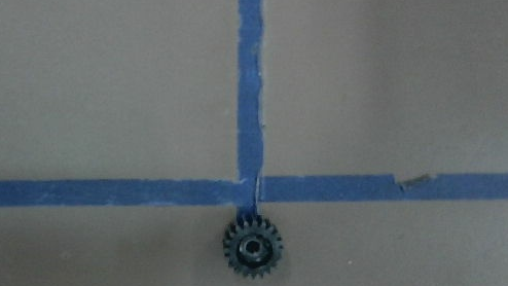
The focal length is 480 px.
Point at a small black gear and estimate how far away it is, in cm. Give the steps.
Pixel: (253, 245)
Edge pixels: (252, 216), (252, 277)
Span in the image = 277 − 216 = 61 px
True span ≈ 2.3 cm
Depth = focal length × true span / span in the image = 480 × 2.3 / 61 = 18.1 cm
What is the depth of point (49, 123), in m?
0.180
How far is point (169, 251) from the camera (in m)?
0.184
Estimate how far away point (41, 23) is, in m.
0.178
